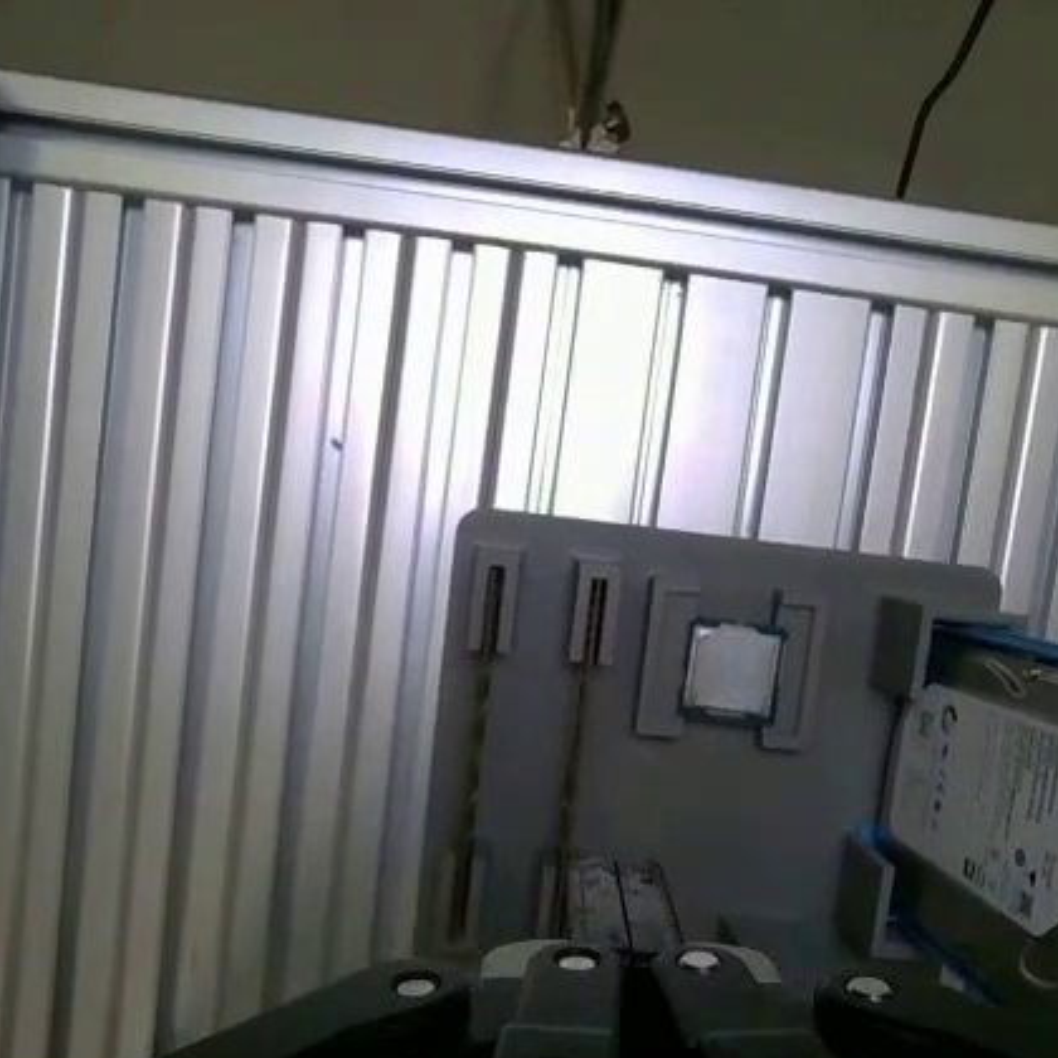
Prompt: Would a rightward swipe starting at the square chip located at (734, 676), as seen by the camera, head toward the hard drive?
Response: yes

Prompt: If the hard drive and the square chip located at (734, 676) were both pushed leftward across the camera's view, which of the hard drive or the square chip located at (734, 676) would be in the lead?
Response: the square chip

